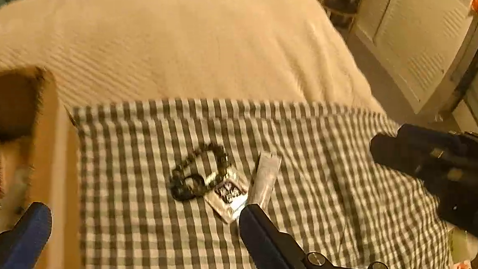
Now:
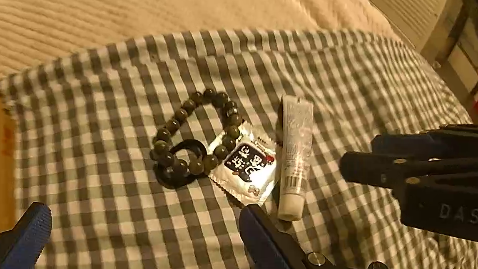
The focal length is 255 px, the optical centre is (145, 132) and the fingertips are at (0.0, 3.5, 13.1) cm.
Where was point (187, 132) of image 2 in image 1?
[194, 168]
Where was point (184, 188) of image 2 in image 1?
[187, 202]
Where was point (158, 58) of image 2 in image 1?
[182, 116]
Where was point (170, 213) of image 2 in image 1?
[177, 216]
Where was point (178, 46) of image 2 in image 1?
[197, 109]
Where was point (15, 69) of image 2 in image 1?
[79, 103]
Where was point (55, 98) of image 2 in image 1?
[109, 131]
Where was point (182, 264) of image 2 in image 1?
[181, 247]
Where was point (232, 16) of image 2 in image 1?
[238, 86]
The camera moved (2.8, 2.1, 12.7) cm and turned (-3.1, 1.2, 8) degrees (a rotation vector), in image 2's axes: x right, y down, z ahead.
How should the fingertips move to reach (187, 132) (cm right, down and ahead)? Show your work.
In image 1: (194, 168)
Lens distortion: small
Without the rotation = (194, 168) rotated by (3.1, -1.2, -8) degrees = (192, 147)
Shift in y = 147 - 132 = 15 px
Pixels from centre = 147 - 132 = 15 px
Depth = (focal length * move down - pixels from centre * move ahead) / shift = (255 * 2.1 - 15 * 12.7) / 15 = (535.5 - 190.5) / 15 = 345 / 15 = 23.0 cm
Right of the camera = (x - centre x) * depth / focal length = (187 - 145) * 23.0 / 255 = 3.8 cm
Down from the camera = (y - centre y) * depth / focal length = (132 - 132) * 23.0 / 255 = 0.0 cm
Offset = (right, down, depth) - fingertips = (3.8, 0.0, 23.0) - (0.0, 3.5, 13.1) = (3.8, -3.5, 9.9) cm
Between the fingers? no
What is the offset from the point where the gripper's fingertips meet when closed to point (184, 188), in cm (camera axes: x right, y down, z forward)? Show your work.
In image 1: (187, 202)
Lens distortion: small
Without the rotation = (187, 202) rotated by (3.1, -1.2, -8) degrees = (189, 181)
Shift in y = 181 - 188 = -7 px, too small to triangulate
Depth by eye ~ 19.9 cm
Right of the camera = (x - centre x) * depth / focal length = (184 - 145) * 19.9 / 255 = 3.0 cm
Down from the camera = (y - centre y) * depth / focal length = (188 - 132) * 19.9 / 255 = 4.4 cm
Offset = (right, down, depth) - fingertips = (3.0, 4.4, 19.9) - (0.0, 3.5, 13.1) = (3.0, 0.9, 6.8) cm
Between the fingers? no
